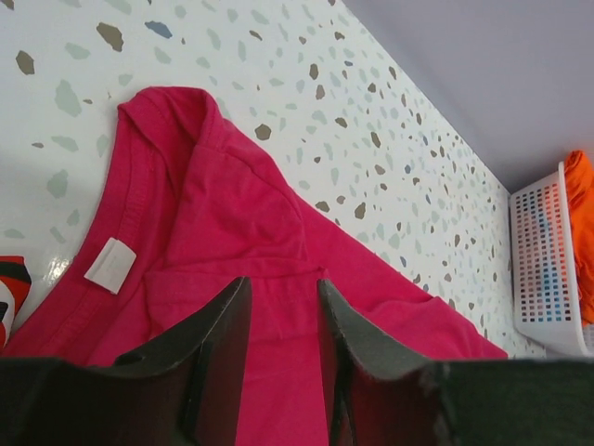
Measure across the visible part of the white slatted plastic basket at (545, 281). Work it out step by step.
Physical span ≈ 10.0 cm
Edge pixels: (513, 271), (573, 259)
Span in the image = √((573 - 513)² + (271 - 259)²) = 61 px
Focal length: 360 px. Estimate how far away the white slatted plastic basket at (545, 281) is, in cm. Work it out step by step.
Depth = focal length × physical span / span in the image = 360 × 10.0 / 61 = 59.0 cm
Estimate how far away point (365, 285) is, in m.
0.366
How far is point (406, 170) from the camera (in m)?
0.477
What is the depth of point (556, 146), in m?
0.652
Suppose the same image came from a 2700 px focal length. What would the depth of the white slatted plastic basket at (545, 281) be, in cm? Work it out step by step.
Depth = focal length × physical span / span in the image = 2700 × 10.0 / 61 = 442.6 cm
